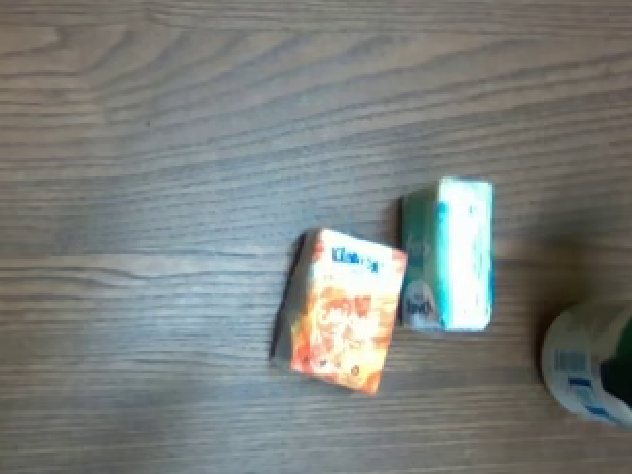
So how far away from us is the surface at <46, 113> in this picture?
33.5 cm

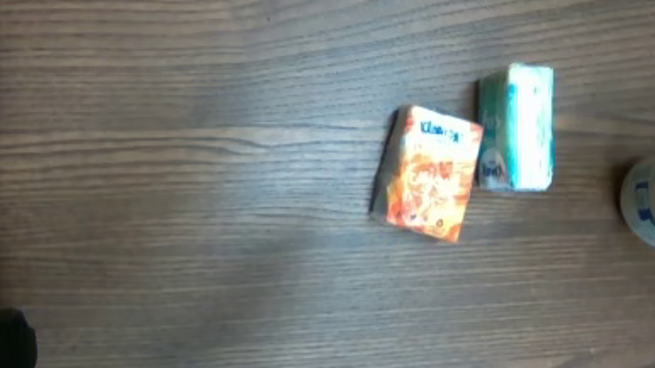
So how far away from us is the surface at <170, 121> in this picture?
34.0 cm

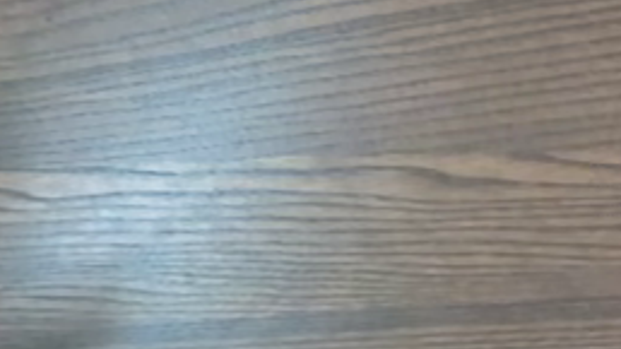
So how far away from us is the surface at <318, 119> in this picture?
38.2 cm

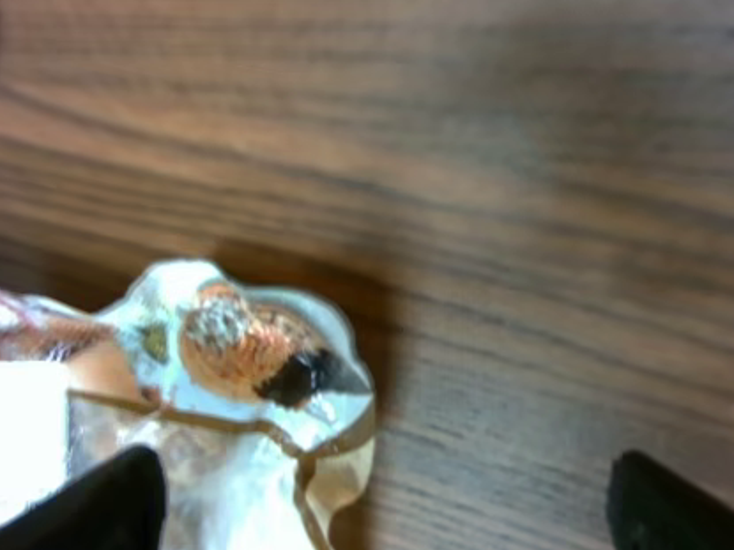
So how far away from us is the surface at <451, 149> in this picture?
12.6 cm

